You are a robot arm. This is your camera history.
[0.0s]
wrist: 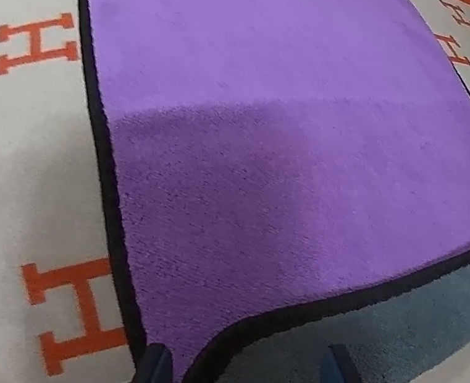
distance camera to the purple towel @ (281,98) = 200 mm.
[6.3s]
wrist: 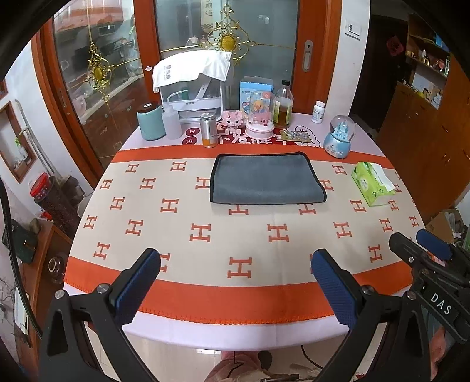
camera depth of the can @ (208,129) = 538 mm.
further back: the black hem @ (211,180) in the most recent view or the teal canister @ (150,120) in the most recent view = The teal canister.
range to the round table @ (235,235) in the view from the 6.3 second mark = 392 mm.
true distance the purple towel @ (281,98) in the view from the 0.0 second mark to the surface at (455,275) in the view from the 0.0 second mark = 131 mm.
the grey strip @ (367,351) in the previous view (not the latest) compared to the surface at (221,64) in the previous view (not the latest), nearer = The grey strip @ (367,351) in the previous view (not the latest).
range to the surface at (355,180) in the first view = 191 mm.
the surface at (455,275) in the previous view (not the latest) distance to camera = 173 mm.
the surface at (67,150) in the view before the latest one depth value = 159 mm.
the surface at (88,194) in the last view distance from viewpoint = 1236 mm.
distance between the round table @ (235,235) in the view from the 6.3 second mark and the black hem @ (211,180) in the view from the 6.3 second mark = 154 mm.
